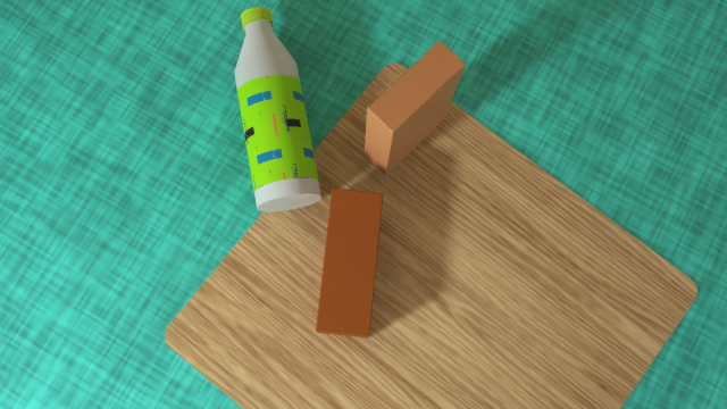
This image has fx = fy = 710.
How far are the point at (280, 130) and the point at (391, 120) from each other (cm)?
12.6
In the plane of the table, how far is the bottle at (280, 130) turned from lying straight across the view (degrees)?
79
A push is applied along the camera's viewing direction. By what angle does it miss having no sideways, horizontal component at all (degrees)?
12
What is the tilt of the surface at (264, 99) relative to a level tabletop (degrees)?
9
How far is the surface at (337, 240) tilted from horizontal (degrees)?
0
